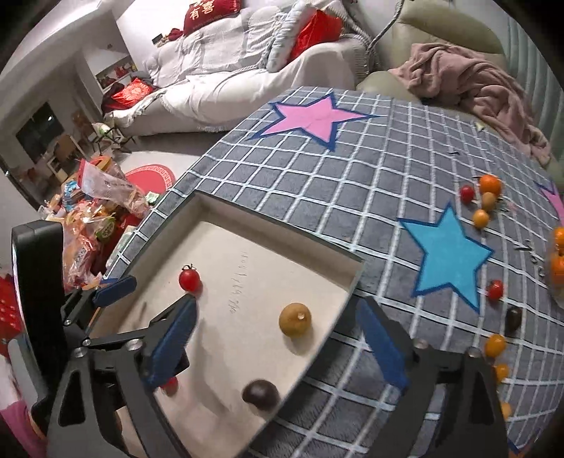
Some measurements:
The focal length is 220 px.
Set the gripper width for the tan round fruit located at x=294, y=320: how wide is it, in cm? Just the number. 2.4
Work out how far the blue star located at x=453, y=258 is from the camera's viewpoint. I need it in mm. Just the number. 168
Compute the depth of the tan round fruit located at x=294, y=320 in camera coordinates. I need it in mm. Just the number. 151
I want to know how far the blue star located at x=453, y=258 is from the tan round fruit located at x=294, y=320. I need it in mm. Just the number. 174
